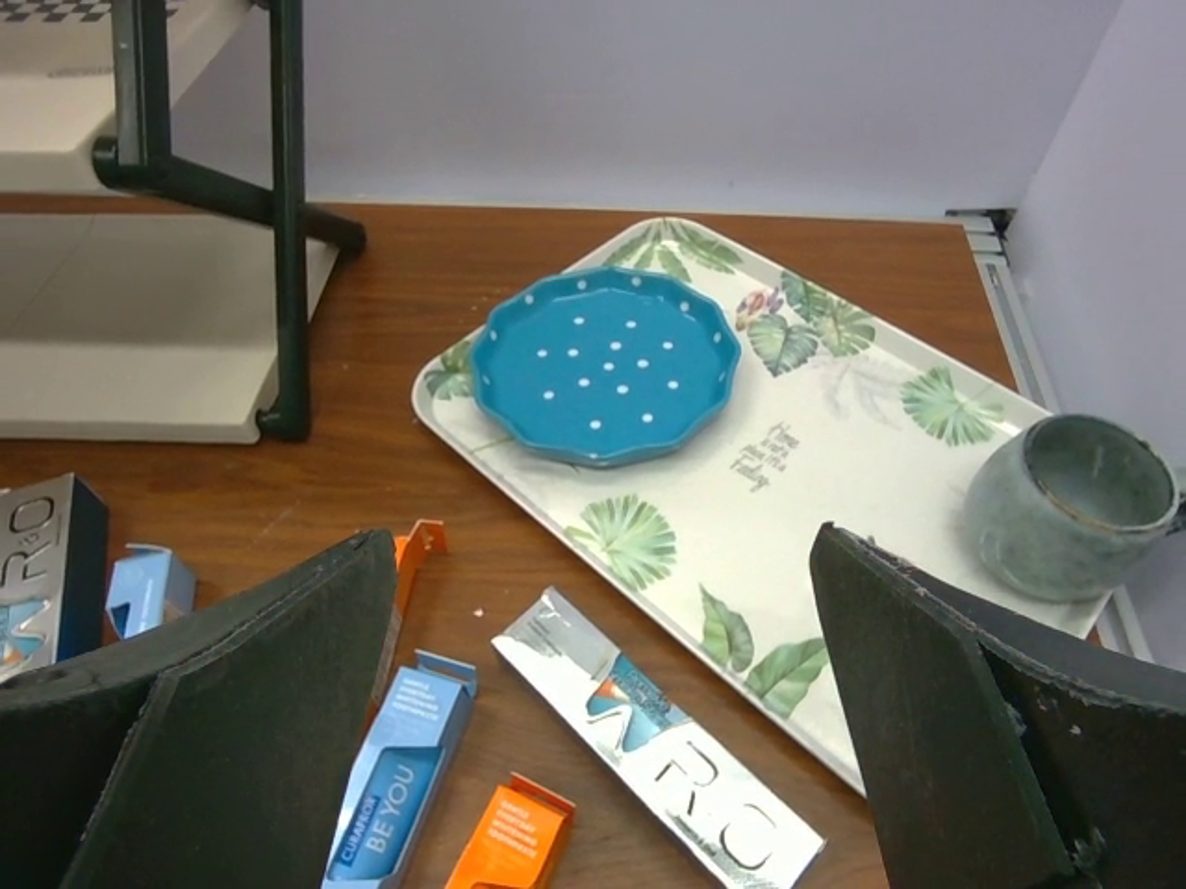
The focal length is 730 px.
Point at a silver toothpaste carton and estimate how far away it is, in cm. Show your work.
Position in the image: (710, 801)
Edges: (624, 782), (686, 716)
Span in pixels = √((686 − 624)² + (782 − 716)²) = 91 px
Physical span ≈ 4.4 cm
Depth = focal length × physical span ÷ span in pixels = 730 × 4.4 ÷ 91 = 35.3 cm
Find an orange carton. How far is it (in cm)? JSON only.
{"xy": [516, 843], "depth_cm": 33.9}
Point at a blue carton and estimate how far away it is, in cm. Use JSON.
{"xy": [151, 591], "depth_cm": 41.6}
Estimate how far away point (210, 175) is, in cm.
41.6
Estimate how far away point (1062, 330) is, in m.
0.602
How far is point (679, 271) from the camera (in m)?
0.625
